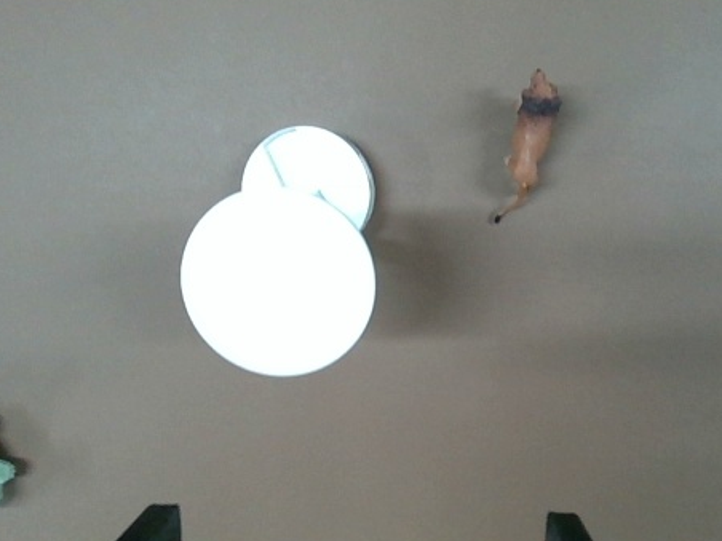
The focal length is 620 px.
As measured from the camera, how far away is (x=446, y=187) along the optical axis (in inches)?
23.00

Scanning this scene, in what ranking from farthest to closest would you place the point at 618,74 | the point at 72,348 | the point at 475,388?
the point at 72,348
the point at 475,388
the point at 618,74

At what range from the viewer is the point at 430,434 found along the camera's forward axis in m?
0.623

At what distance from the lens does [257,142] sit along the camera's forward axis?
60.1cm

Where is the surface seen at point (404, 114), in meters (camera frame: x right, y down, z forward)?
(0.041, -0.143, 0.579)

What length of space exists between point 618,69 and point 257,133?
0.334m

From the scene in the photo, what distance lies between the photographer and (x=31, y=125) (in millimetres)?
627

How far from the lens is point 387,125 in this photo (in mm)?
583

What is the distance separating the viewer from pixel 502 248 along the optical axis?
0.586 metres

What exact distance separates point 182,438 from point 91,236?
22.6cm

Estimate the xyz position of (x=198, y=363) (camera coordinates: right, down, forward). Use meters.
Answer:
(-0.166, 0.096, 0.644)

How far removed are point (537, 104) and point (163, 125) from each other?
1.140ft

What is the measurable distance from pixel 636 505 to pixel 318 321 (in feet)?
1.439

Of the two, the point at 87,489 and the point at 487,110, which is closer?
the point at 487,110

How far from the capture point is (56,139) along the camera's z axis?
626mm

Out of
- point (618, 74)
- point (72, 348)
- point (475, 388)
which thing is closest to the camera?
point (618, 74)

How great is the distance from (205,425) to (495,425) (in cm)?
30.4

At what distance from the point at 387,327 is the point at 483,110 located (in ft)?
0.735

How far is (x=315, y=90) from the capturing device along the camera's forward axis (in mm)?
587

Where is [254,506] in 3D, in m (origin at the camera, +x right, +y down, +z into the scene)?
(-0.115, 0.256, 0.662)

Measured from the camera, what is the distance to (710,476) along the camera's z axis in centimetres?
59.1

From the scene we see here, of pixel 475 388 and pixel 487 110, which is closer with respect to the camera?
pixel 487 110

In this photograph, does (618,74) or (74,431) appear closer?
(618,74)
